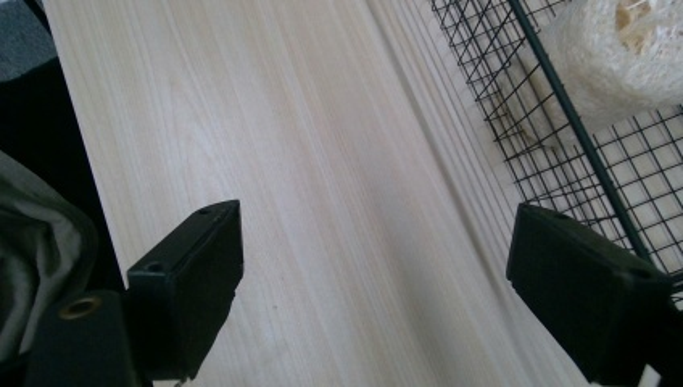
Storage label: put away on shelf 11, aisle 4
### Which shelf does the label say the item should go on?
The label says it should go on shelf 11.

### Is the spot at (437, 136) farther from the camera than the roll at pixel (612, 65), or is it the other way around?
the spot at (437, 136)

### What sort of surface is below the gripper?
A pale wood-grain tabletop

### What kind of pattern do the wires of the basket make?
A crisscross grid

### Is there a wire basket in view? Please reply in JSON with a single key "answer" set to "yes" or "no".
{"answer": "yes"}

